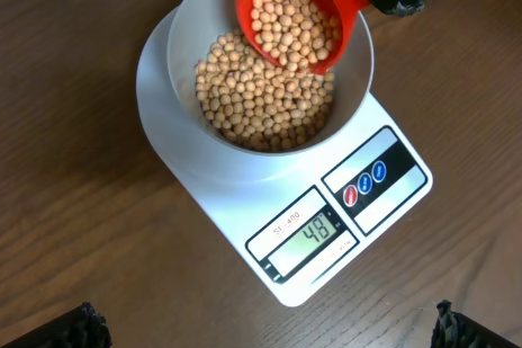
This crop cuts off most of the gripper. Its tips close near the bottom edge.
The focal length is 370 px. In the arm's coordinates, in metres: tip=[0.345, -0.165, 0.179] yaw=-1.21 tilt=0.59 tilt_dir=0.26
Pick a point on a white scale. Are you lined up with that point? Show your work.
White scale: pixel (300, 207)
Where the gripper would land: (254, 280)
Error right in the picture ~ 0.032 m
Error up in the picture ~ 0.053 m
Picture right, in the arm's axes = (cos(yaw), sin(yaw)) = (cos(-1.21), sin(-1.21)) = (0.353, -0.936)
Picture up, in the arm's axes = (-sin(yaw), cos(yaw)) = (0.936, 0.353)
Move = error right * picture right + error up * picture up = 0.032 * (0.353, -0.936) + 0.053 * (0.936, 0.353) = (0.061, -0.011) m
New position = tip + move = (0.345, -0.165) + (0.061, -0.011) = (0.406, -0.176) m
Length of the move = sqrt(0.061**2 + (-0.011)**2) = 0.062 m
Lined up (within 0.02 m)? 0.062 >= 0.02, so no
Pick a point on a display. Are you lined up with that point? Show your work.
Display: pixel (318, 230)
Where the gripper would land: (254, 280)
Error right in the picture ~ 0.045 m
Error up in the picture ~ 0.037 m
Picture right, in the arm's axes = (cos(yaw), sin(yaw)) = (cos(-1.21), sin(-1.21)) = (0.353, -0.936)
Picture up, in the arm's axes = (-sin(yaw), cos(yaw)) = (0.936, 0.353)
Move = error right * picture right + error up * picture up = 0.045 * (0.353, -0.936) + 0.037 * (0.936, 0.353) = (0.051, -0.029) m
New position = tip + move = (0.345, -0.165) + (0.051, -0.029) = (0.396, -0.194) m
Length of the move = sqrt(0.051**2 + (-0.029)**2) = 0.059 m
Lined up (within 0.02 m)? 0.059 >= 0.02, so no
